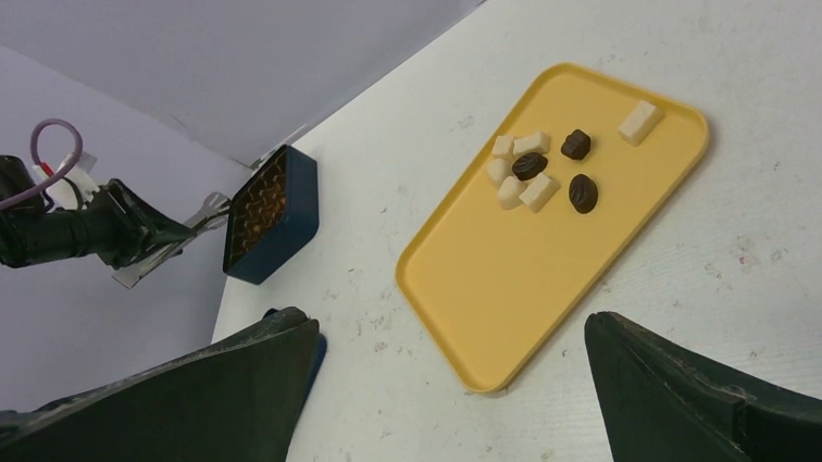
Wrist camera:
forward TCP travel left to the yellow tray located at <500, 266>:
21.3 centimetres.
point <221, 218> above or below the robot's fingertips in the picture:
Above.
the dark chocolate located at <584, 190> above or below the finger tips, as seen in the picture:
Above.
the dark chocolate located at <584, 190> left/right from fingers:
Right: 11.5 centimetres.
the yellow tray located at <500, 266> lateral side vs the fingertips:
Right.
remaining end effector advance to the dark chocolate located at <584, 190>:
23.2 centimetres.
